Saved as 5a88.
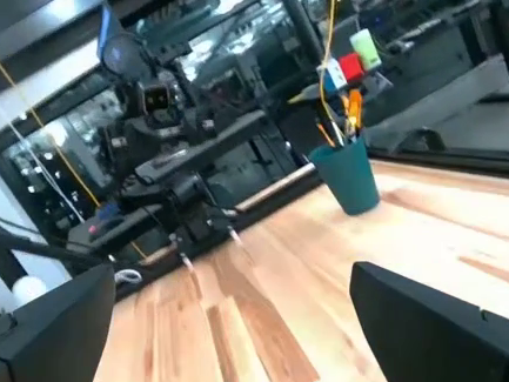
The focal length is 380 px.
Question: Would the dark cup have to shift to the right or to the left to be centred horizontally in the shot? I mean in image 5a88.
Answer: left

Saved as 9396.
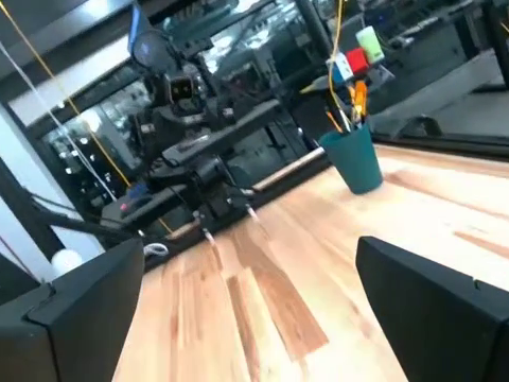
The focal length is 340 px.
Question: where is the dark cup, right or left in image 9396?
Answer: right

